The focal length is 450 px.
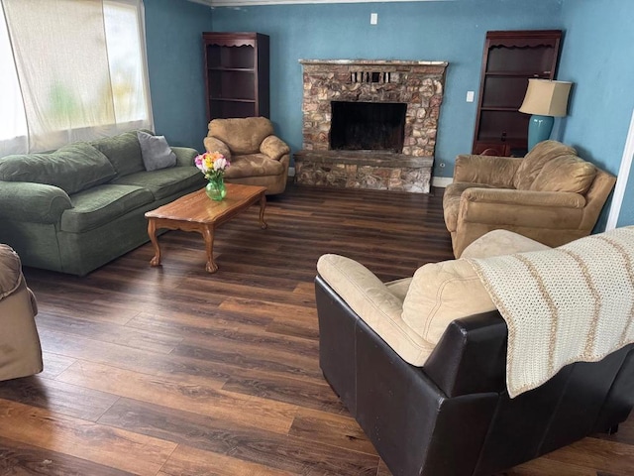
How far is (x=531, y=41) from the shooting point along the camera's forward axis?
5.03 m

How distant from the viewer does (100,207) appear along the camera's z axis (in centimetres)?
329

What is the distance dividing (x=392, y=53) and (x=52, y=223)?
447 centimetres

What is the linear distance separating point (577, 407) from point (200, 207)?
2.79m

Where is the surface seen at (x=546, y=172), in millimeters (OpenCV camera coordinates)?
(1819, -522, 3535)

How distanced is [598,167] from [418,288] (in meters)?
2.88

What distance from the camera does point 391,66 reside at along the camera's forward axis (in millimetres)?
5633

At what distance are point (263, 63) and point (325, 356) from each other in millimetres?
4945

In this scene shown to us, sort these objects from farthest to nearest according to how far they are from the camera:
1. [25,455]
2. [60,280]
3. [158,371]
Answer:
1. [60,280]
2. [158,371]
3. [25,455]

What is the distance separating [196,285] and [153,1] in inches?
148

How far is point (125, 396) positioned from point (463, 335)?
1.61 metres

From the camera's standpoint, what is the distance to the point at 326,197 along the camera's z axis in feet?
18.0

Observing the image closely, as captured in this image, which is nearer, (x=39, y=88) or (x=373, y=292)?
(x=373, y=292)

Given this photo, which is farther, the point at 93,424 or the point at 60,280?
the point at 60,280

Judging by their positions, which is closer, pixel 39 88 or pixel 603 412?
pixel 603 412

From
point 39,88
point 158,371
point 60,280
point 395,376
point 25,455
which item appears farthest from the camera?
point 39,88

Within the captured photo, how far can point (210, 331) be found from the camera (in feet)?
8.50

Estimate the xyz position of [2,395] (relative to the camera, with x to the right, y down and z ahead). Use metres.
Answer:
(-1.45, 0.72, 2.05)

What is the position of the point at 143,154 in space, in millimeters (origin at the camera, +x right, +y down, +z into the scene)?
(-1781, -858, 4566)

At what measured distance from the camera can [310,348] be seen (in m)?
2.44

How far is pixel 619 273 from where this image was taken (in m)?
1.25

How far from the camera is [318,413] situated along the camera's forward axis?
77.7 inches

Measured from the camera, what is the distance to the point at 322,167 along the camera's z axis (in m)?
5.96
